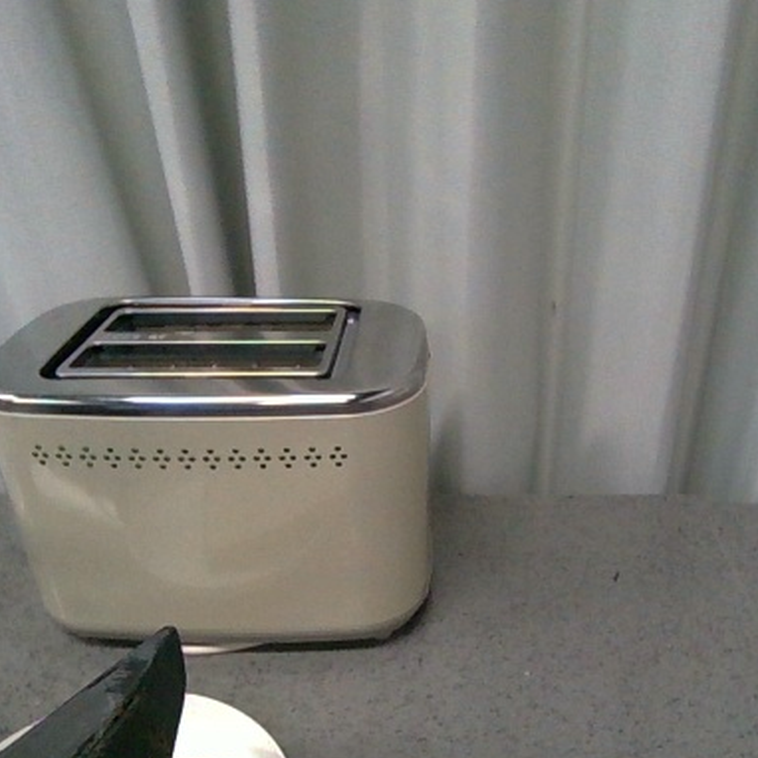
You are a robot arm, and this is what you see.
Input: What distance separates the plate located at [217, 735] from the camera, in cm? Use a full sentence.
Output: The plate located at [217, 735] appears at a camera distance of 42.2cm.
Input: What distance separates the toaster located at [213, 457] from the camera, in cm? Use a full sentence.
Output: The toaster located at [213, 457] appears at a camera distance of 41.4cm.
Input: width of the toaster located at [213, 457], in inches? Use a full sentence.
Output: For the toaster located at [213, 457], the width is 9.2in.
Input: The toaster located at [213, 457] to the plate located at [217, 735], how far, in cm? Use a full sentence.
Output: Between the toaster located at [213, 457] and the plate located at [217, 735], the distance is 14.9cm.
